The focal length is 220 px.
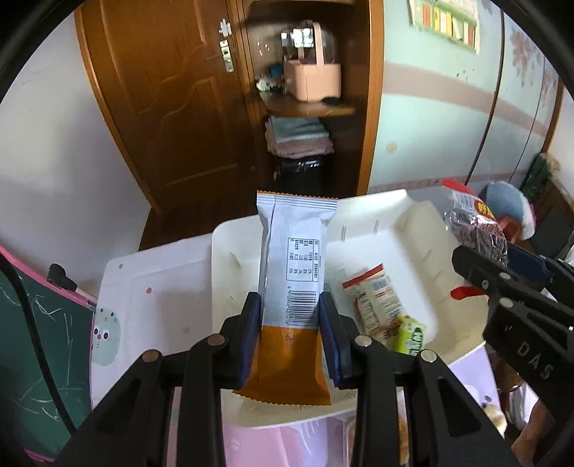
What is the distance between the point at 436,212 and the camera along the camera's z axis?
0.867ft

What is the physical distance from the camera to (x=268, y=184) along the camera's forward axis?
1507mm

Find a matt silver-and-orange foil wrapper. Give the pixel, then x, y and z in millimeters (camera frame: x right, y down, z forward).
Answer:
(291,287), at (3, 23, 113)

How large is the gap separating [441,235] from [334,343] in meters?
0.277

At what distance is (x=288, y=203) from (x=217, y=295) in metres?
0.146

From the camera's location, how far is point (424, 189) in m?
0.951

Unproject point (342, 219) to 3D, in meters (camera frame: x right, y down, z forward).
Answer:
(0.083, -0.036, 0.318)

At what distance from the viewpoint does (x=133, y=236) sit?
1159 mm

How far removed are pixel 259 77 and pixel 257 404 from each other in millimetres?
1299

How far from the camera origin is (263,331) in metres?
0.105

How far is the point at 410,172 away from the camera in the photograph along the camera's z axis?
848 mm

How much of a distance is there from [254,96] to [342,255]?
110.1 cm

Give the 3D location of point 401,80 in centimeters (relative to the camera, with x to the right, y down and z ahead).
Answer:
(38.4, -54.0, 50.5)

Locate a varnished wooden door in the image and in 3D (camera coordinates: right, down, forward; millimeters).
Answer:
(172, 108), at (-640, -768, 960)

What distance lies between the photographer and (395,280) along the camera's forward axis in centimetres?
30.5

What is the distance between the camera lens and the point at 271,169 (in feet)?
4.652

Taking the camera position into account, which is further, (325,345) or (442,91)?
(442,91)

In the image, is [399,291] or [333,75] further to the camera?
[333,75]

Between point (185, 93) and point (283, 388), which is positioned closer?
point (283, 388)

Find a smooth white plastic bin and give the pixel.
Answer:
(413, 230)
